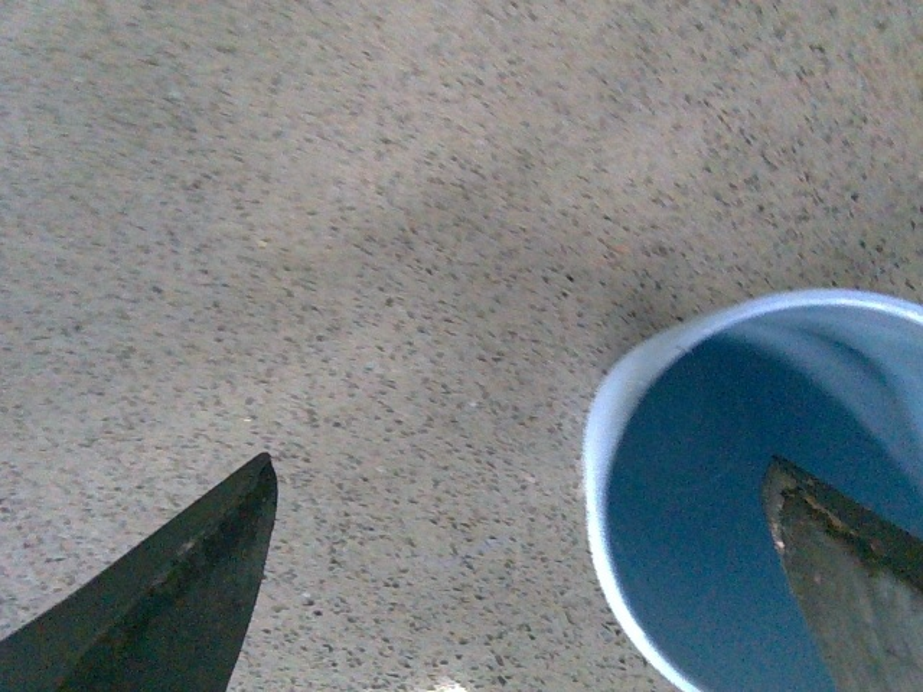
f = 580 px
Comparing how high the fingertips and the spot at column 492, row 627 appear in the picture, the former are higher.
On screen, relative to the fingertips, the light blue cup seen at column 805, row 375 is higher.
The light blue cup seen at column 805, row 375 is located 3.8 in from the end effector's fingertips.
